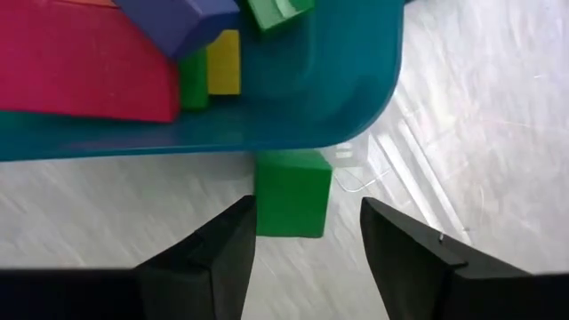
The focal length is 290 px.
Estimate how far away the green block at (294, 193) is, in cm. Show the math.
True size ≈ 3.0 cm
Edge pixels: (255, 193), (328, 193)
Size in pixels = 328 - 255 = 73 px
Distance = focal length × true size / size in pixels = 290 × 3.0 / 73 = 11.9 cm
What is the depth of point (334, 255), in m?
0.162
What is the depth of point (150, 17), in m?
0.066
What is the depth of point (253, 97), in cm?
13.0
